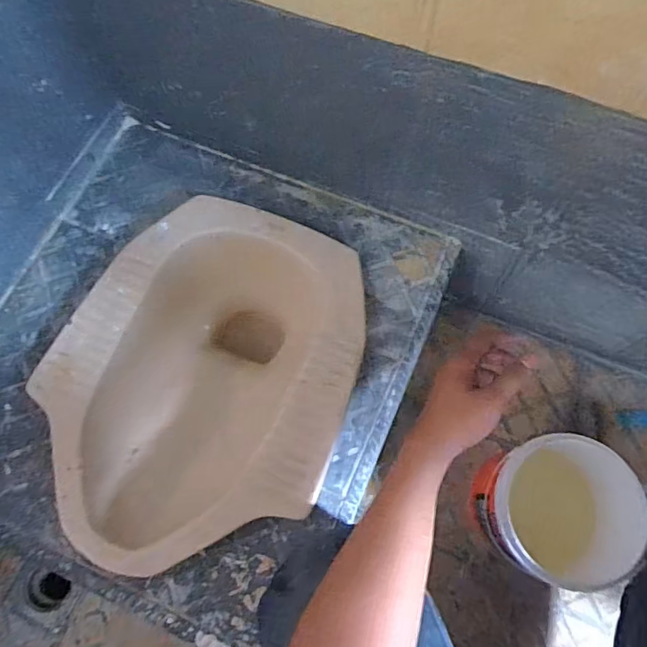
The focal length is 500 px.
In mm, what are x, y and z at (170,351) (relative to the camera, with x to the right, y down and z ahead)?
(-211, 39, 689)

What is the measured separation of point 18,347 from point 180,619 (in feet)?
1.336

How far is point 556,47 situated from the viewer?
420 mm

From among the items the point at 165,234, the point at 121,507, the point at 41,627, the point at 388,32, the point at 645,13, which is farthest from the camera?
the point at 41,627

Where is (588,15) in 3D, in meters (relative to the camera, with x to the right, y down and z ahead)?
(0.207, -0.240, 0.388)

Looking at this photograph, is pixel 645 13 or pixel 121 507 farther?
pixel 121 507

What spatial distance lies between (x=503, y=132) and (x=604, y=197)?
13.6 cm

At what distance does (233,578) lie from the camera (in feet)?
1.944

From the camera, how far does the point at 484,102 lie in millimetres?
504

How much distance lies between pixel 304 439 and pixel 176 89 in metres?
0.500

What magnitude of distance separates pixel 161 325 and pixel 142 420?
128mm

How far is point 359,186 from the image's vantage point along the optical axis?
0.707 meters

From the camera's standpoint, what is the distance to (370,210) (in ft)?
2.438

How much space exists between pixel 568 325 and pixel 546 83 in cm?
46.3

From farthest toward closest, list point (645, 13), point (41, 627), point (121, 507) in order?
point (41, 627)
point (121, 507)
point (645, 13)

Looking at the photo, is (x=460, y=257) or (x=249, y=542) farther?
(x=460, y=257)

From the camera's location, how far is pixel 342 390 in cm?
61.7

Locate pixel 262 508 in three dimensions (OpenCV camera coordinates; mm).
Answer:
(-70, 212, 570)

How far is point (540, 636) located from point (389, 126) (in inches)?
29.43

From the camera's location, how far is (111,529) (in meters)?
0.586

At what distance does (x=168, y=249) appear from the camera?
2.228 ft

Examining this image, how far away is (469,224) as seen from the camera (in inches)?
26.88

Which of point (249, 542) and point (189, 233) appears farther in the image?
point (189, 233)
